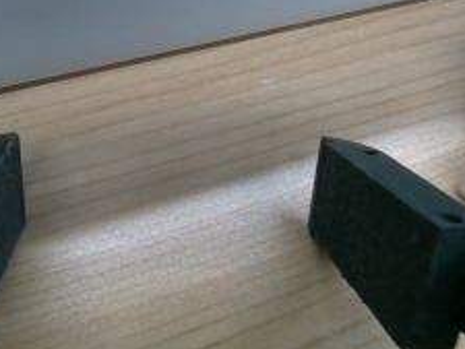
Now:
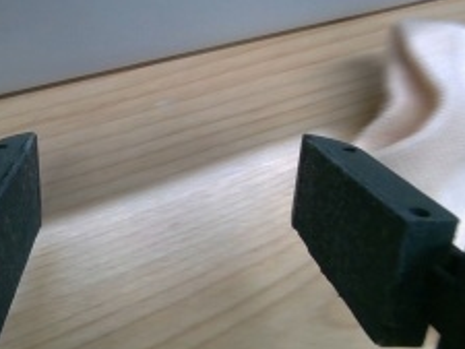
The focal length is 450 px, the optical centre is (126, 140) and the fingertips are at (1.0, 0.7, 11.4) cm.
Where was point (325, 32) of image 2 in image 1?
[460, 0]
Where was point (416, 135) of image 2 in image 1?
out of view
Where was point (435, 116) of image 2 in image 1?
out of view
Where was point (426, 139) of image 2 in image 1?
out of view
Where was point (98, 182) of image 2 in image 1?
[199, 168]
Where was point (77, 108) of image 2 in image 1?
[172, 85]
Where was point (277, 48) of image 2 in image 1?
[402, 19]
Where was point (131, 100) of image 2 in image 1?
[232, 77]
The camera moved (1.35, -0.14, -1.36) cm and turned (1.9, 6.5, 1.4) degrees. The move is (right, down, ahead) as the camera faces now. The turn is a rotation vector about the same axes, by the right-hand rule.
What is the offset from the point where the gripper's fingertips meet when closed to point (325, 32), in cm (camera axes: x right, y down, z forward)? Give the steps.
Same point in image 1: (460, 0)
Lens distortion: small
Corrected for the turn = (460, 0) rotated by (-1.9, -6.5, -1.4) degrees = (381, 19)
Parallax in x = 381 − 325 = 56 px
Pixels from centre = 381 − 126 = 255 px
Depth = (focal length × move right − pixels from centre × move ahead) ÷ parallax = (450 × 1.35 − 255 × (-1.36)) ÷ 56 = (607.5 − (-346.8)) ÷ 56 = 954.3 ÷ 56 = 17.0 cm
Right of the camera = (x − centre x) × depth ÷ focal length = (325 − 126) × 17.0 ÷ 450 = 7.5 cm
Down from the camera = (y − centre y) × depth ÷ focal length = (32 − 140) × 17.0 ÷ 450 = -4.1 cm
Offset = (right, down, depth) − fingertips = (7.5, -4.1, 17.0) − (1.0, 0.7, 11.4) = (6.5, -4.8, 5.6) cm
Would the fingertips close on that exact spot? no
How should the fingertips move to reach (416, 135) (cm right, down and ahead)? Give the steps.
Same point in image 1: out of view, so can't triangulate
Depth ≈ 13.4 cm
Right of the camera = (x − centre x) × depth ÷ focal length = (416 − 126) × 13.4 ÷ 450 = 8.6 cm
Down from the camera = (y − centre y) × depth ÷ focal length = (135 − 140) × 13.4 ÷ 450 = -0.1 cm
Offset = (right, down, depth) − fingertips = (8.6, -0.1, 13.4) − (1.0, 0.7, 11.4) = (7.6, -0.8, 2.0) cm
Would the fingertips close on that exact spot? no
